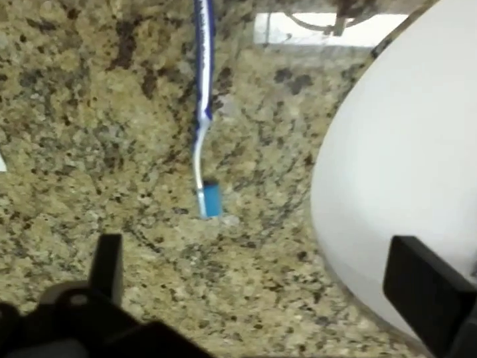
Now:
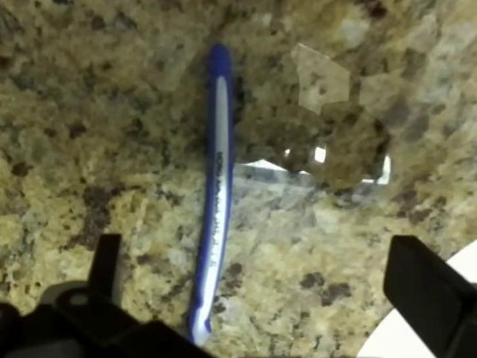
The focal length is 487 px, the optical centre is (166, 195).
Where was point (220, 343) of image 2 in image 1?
[222, 132]
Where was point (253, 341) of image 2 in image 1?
[246, 127]
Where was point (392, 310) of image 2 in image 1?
[346, 94]
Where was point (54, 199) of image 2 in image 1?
[97, 34]
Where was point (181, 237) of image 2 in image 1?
[185, 51]
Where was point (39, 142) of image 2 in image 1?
out of view
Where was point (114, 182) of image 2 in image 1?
[135, 15]
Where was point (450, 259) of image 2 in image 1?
[383, 47]
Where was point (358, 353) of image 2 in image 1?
[324, 130]
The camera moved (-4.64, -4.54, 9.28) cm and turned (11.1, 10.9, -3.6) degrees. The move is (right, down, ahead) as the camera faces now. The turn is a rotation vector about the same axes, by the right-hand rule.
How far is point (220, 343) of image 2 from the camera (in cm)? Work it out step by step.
Same point in image 1: (222, 132)
Lens distortion: small
With the camera's turn undone = (222, 132) rotated by (-11.1, -10.9, 3.6) degrees = (130, 228)
Parallax in y = 228 - 343 = -115 px
Pixels from centre = 228 - 195 = 33 px
Depth = (focal length * move down - pixels from centre * move ahead) / parallax = (487 * (-4.54) - 33 * 9.28) / (-115) = (-2210.98 - 306.24) / (-115) = -2517.22 / (-115) = 21.9 cm
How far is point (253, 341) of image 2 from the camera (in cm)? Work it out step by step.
Same point in image 1: (246, 127)
Lens distortion: small
With the camera's turn undone = (246, 127) rotated by (-11.1, -10.9, 3.6) degrees = (153, 224)
Parallax in y = 224 - 341 = -117 px
Pixels from centre = 224 - 195 = 29 px
Depth = (focal length * move down - pixels from centre * move ahead) / parallax = (487 * (-4.54) - 29 * 9.28) / (-117) = (-2210.98 - 269.12) / (-117) = -2480.1 / (-117) = 21.2 cm
